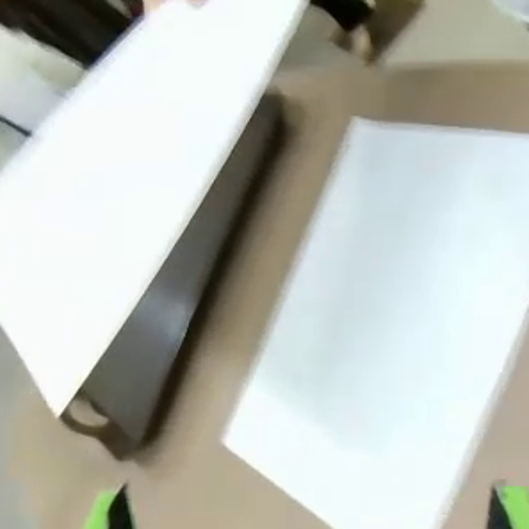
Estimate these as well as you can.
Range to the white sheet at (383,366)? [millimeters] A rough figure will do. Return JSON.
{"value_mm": 438}

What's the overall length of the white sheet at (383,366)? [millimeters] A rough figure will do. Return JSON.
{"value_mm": 298}

